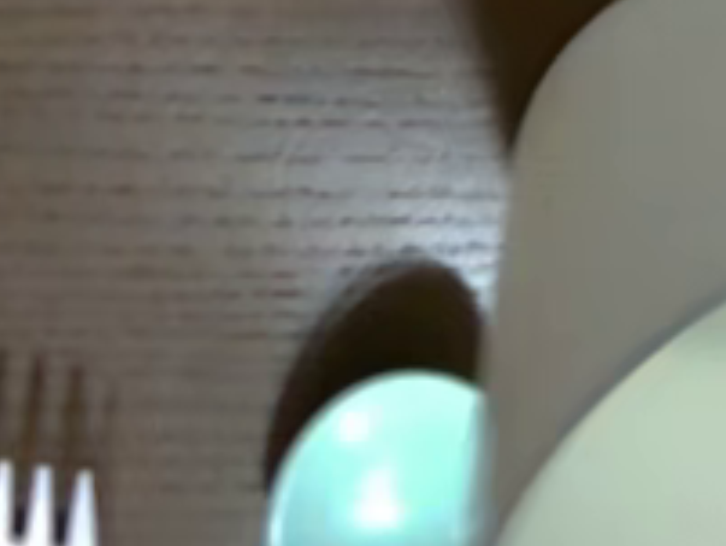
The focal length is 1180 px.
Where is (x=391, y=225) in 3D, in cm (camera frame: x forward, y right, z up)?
(15.7, 0.4, 0.6)

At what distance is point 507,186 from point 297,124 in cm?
2.8

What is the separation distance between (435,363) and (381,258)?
0.02 metres

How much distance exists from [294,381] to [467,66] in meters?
0.05

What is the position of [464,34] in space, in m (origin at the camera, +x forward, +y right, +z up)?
(0.144, 0.013, 0.030)

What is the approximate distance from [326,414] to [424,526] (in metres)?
0.02

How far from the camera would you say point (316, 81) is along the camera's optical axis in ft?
0.48

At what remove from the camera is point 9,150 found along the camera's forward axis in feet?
0.50

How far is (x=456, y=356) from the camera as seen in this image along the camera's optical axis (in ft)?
0.55

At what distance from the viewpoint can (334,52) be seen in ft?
0.48

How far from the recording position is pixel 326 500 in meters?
0.17

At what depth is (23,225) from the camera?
158 millimetres

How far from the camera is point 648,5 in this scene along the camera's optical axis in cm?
13.6

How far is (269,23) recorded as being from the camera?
0.14 m

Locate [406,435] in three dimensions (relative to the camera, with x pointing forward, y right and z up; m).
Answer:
(0.166, 0.006, -0.023)

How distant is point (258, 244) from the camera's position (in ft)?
0.52
